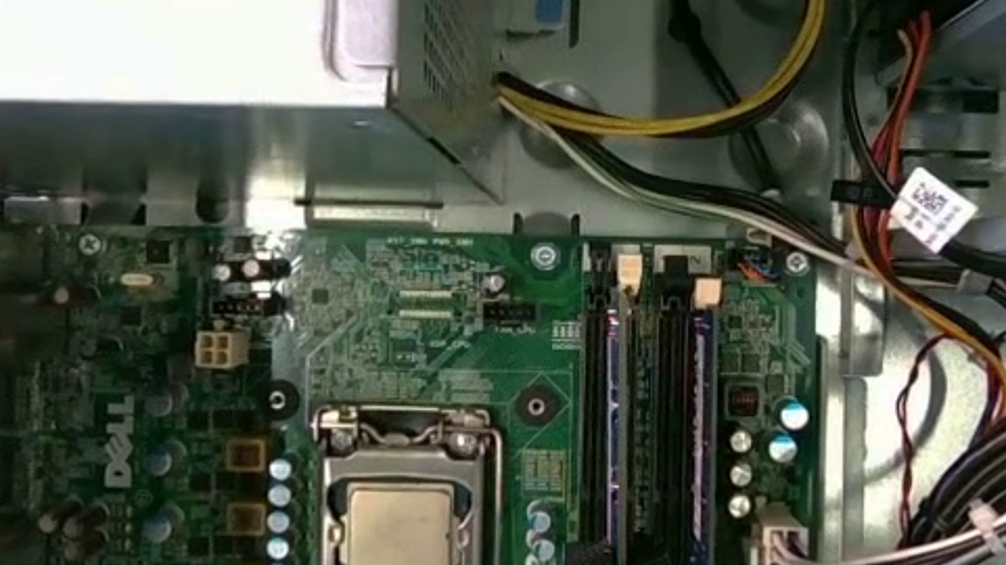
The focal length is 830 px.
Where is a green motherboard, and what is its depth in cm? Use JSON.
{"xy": [264, 421], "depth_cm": 23.8}
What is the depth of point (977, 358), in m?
0.254
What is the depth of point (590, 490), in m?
0.232
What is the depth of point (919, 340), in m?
0.250
